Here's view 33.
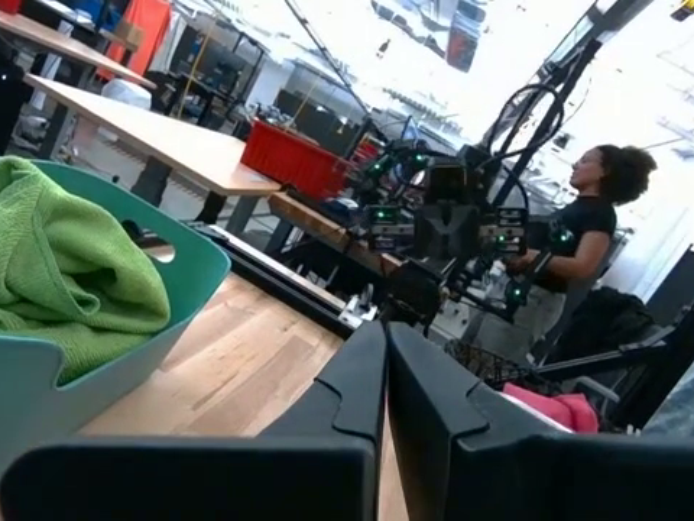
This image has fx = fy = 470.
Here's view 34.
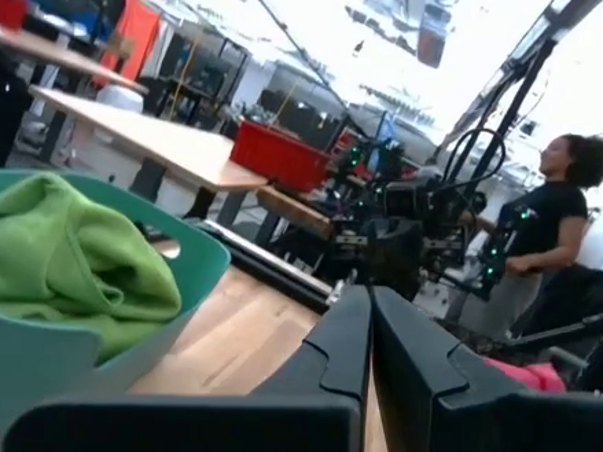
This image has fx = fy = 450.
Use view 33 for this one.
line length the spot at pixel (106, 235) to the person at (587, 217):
80.6 in
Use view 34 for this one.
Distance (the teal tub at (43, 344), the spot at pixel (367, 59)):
208.9 in
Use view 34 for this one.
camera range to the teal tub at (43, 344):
9.0 in
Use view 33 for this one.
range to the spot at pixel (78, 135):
138.8 in
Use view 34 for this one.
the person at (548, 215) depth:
77.9 in
